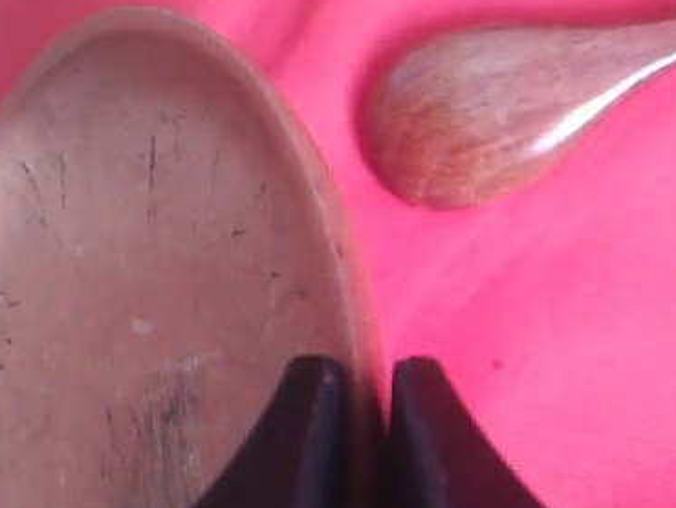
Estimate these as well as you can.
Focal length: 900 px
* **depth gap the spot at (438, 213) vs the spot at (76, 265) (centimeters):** 4.4
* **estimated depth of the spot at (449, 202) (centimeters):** 19.9
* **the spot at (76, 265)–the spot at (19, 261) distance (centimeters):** 1.7
